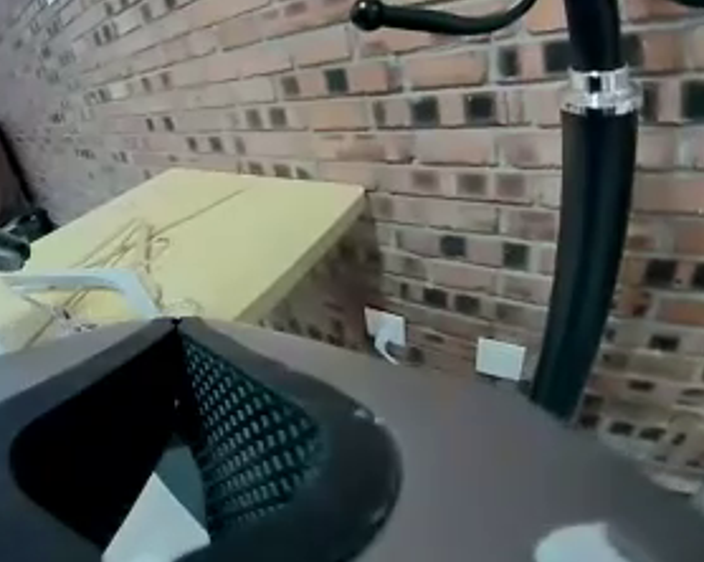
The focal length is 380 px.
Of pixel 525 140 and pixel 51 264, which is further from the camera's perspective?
pixel 51 264

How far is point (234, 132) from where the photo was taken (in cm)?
76.8

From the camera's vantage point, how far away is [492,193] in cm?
60.7

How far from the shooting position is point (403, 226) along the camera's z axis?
28.58 inches

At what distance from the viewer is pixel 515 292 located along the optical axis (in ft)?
2.313

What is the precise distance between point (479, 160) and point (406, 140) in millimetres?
115

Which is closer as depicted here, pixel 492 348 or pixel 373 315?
pixel 492 348

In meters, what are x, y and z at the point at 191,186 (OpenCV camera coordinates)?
(-0.367, -0.210, 0.829)

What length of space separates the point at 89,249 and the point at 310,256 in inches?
17.12

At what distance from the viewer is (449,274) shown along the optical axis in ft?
2.455

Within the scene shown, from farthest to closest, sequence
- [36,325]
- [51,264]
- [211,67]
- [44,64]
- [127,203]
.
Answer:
[44,64] > [127,203] > [211,67] > [51,264] > [36,325]

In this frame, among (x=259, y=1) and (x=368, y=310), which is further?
(x=368, y=310)

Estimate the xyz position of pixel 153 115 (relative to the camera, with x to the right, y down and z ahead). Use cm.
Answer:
(-52.2, -43.5, 87.2)

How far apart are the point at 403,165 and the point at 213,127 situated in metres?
0.449

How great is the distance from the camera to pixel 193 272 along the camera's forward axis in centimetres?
55.7

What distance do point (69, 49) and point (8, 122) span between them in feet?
5.426

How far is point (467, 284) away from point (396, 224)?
165 millimetres

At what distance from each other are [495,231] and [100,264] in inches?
26.08

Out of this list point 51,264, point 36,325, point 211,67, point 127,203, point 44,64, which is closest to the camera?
point 36,325

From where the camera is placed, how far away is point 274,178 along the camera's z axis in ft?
2.592

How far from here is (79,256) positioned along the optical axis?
614mm

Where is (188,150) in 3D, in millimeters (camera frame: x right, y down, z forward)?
(-409, -325, 891)

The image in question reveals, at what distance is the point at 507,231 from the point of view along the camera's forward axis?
2.094 ft
